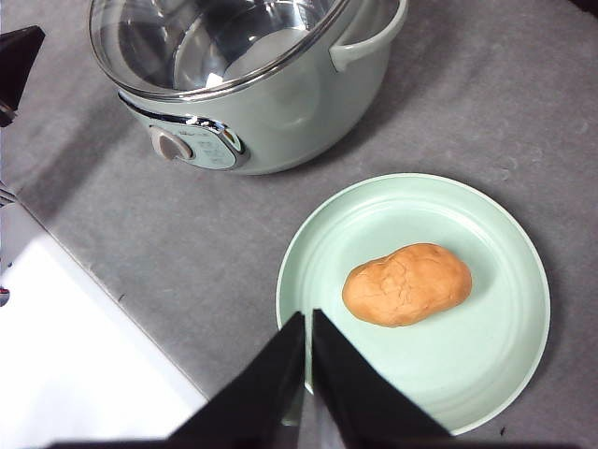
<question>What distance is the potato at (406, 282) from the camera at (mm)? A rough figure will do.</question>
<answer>About 294 mm.</answer>
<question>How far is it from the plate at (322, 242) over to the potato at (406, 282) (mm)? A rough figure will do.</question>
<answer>About 94 mm.</answer>
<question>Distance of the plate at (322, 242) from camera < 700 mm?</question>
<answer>Yep.</answer>
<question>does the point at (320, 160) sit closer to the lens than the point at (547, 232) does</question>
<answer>Nope.</answer>
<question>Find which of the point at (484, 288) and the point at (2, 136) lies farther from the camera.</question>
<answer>The point at (2, 136).</answer>
